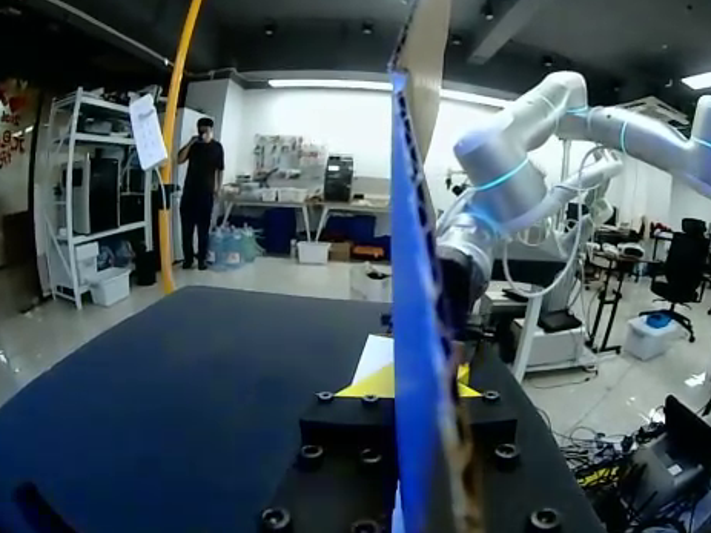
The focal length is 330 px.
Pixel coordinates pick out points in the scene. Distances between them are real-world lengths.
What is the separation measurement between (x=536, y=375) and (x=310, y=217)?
11.762 feet

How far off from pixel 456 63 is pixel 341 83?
1734 millimetres

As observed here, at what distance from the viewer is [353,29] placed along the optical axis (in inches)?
149.49

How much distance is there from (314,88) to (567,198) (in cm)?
438.5

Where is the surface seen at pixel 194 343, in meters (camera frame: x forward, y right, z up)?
(0.471, -0.265, -0.125)

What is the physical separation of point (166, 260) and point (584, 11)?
166.48 inches

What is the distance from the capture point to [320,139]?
4583mm

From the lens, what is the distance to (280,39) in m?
3.94

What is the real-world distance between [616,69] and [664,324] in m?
3.95

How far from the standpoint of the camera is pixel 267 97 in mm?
4542

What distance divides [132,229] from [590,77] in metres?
6.59

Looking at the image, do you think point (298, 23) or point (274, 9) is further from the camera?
point (298, 23)

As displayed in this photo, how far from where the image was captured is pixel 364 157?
4559mm

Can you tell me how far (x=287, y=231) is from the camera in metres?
4.42

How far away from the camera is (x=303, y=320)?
59.9 cm

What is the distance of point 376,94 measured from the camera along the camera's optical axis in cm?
438.3

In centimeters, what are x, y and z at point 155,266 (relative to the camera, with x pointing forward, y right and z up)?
(318.8, -228.5, -3.3)

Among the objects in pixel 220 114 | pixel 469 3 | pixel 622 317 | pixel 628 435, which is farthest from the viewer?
pixel 220 114

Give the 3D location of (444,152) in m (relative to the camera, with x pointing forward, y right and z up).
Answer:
(4.366, 1.259, 1.652)

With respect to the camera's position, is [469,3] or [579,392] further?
[469,3]

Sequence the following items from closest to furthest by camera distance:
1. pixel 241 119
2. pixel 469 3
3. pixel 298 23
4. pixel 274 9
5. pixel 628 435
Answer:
pixel 628 435 → pixel 469 3 → pixel 274 9 → pixel 298 23 → pixel 241 119

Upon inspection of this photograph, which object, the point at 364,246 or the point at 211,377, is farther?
the point at 364,246

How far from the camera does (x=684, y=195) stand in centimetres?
331.6
